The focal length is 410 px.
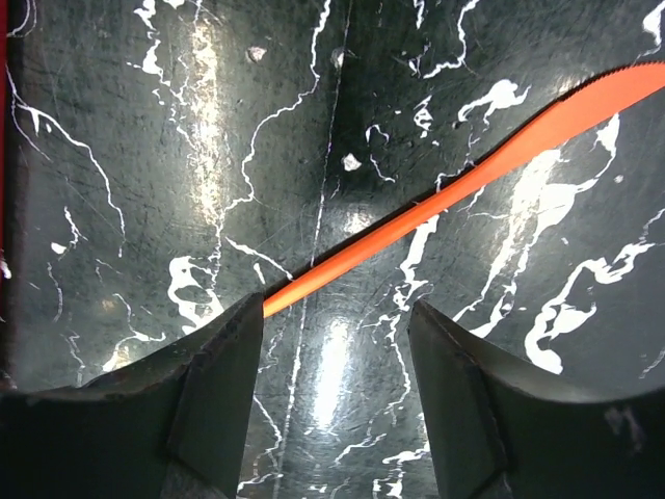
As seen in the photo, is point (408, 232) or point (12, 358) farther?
point (12, 358)

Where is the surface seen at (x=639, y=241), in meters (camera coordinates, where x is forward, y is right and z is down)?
(0.162, 0.122, -0.005)

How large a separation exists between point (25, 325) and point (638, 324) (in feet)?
0.982

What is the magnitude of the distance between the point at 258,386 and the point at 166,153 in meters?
0.131

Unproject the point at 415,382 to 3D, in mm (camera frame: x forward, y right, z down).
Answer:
(213, 41, 67)

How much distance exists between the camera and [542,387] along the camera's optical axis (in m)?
0.069

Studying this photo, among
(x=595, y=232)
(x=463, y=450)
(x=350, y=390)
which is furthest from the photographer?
(x=350, y=390)

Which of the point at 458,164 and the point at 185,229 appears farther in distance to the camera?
the point at 185,229

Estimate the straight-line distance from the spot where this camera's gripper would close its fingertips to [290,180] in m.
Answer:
0.051

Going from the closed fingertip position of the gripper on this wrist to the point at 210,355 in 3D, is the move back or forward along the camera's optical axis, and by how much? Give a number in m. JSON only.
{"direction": "back", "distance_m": 0.057}

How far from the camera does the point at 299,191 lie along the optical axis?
0.521ft

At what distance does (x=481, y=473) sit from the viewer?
0.075 meters

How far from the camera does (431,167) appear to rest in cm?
15.1

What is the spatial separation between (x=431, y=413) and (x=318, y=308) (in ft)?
0.281

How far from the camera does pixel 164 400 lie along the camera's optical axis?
6.7cm

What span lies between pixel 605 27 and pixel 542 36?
0.018 meters

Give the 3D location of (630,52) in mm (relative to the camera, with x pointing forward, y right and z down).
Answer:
(127, 93, -64)

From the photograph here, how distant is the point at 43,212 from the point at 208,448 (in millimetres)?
139

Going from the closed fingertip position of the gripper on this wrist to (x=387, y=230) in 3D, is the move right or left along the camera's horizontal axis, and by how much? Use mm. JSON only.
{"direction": "right", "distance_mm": 22}

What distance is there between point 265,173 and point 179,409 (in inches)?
3.99

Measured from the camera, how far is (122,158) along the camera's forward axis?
0.155 metres

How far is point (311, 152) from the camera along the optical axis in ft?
0.493

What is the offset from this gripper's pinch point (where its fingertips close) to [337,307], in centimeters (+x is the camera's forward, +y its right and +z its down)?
(3.9, 0.2, 0.5)

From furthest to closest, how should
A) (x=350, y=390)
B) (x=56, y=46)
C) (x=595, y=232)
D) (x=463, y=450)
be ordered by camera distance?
(x=350, y=390) → (x=595, y=232) → (x=56, y=46) → (x=463, y=450)

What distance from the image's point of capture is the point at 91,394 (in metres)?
0.062

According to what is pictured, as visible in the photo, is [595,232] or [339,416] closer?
[595,232]

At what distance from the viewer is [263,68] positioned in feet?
0.446
